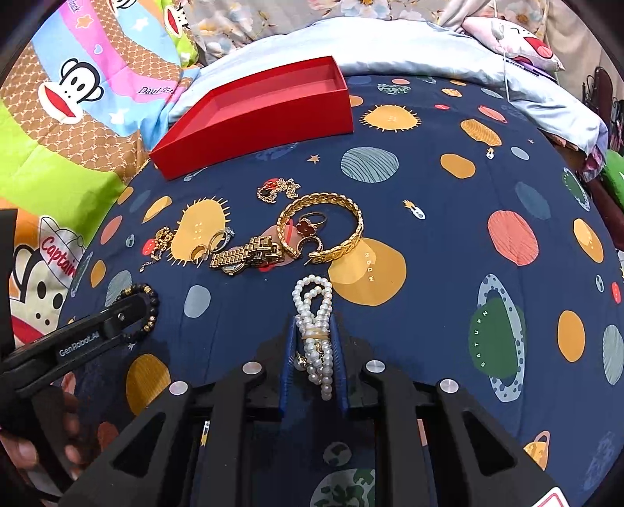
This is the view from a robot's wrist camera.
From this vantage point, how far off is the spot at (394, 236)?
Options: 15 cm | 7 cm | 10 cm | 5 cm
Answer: 15 cm
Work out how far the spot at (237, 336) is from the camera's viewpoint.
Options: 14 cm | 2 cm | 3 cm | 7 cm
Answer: 14 cm
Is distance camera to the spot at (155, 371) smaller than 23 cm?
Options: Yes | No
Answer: Yes
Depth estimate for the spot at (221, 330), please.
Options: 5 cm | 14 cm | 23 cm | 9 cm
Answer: 14 cm
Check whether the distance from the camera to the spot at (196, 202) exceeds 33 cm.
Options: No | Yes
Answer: No
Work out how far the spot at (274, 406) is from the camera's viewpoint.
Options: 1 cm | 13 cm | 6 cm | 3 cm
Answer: 6 cm
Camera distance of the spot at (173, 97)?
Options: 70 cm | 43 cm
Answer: 43 cm
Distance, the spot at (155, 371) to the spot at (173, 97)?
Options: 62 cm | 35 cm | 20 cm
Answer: 62 cm
